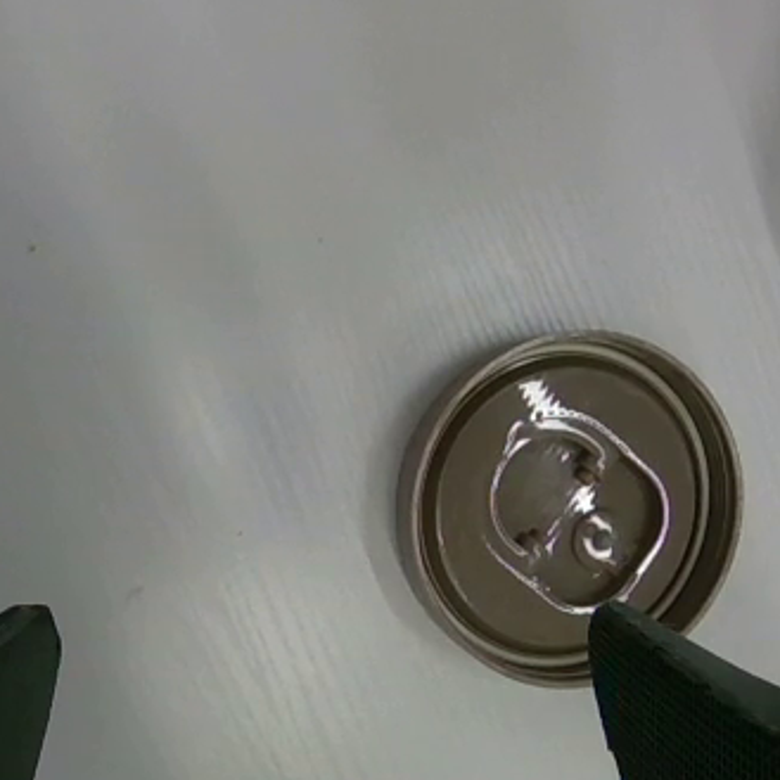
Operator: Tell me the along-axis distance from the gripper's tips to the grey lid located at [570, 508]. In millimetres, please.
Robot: I'd say 118 mm.
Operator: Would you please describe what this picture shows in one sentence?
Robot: A round, brownish-grey metal object resembling the top of a can sits on a pale surface, with the dark tips of a gripper visible at the lower edges of the photo.
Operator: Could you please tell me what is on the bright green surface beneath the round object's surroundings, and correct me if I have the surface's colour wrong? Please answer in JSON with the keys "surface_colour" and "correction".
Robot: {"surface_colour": "pale grey or whitish", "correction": "The surface is not bright green; it is pale grey or whitish, and a round metallic-looking object rests on it."}
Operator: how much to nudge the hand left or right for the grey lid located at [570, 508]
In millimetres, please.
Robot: For the grey lid located at [570, 508]: 85 mm right.
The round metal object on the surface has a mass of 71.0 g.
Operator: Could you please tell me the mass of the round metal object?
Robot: The round metal object has a mass of 71.0 g.
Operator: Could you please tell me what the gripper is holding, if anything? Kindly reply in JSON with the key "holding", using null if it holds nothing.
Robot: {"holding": null}
